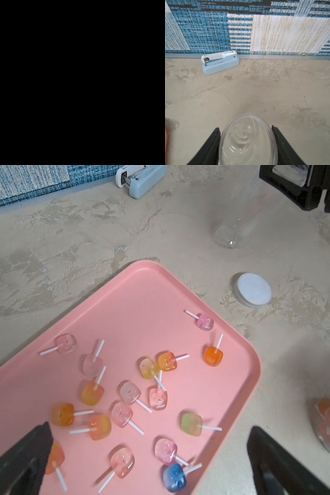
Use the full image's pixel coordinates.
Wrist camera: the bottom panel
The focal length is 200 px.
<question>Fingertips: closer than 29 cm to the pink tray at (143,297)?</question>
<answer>yes</answer>
